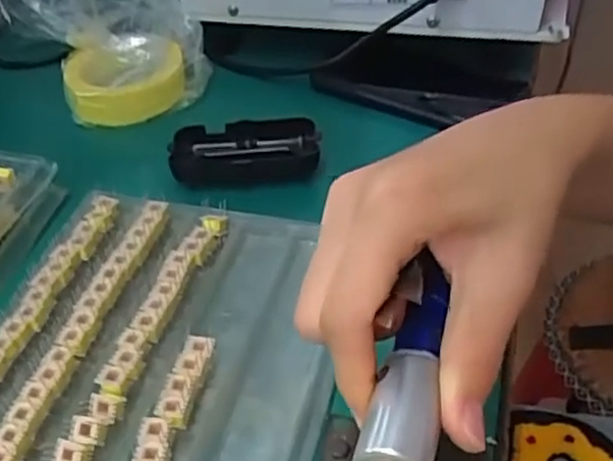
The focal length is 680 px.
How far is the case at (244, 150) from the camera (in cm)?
52.1
